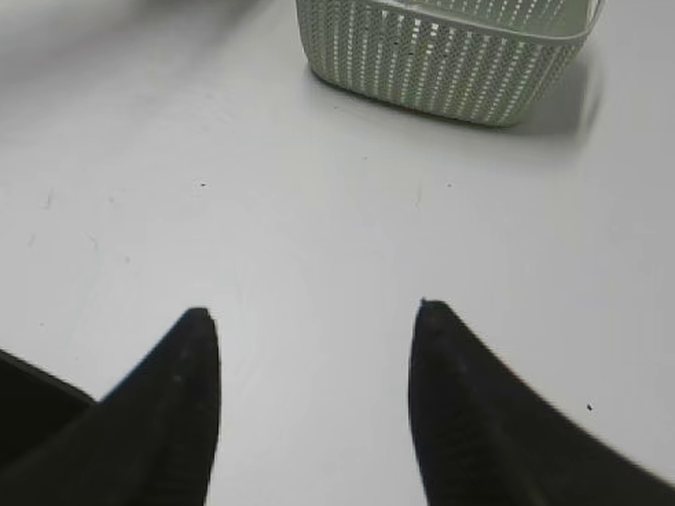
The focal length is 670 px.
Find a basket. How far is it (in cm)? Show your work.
Position in the image: (461, 39)
Opposite edges: (297, 20), (597, 20)
Size in pixels = 597 - 297 = 300 px
Real size ≈ 19.7 cm
Depth = focal length * real size / size in pixels = 670 * 19.7 / 300 = 44.0 cm
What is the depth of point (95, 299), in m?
0.384
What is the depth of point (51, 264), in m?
0.396
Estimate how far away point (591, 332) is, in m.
0.392
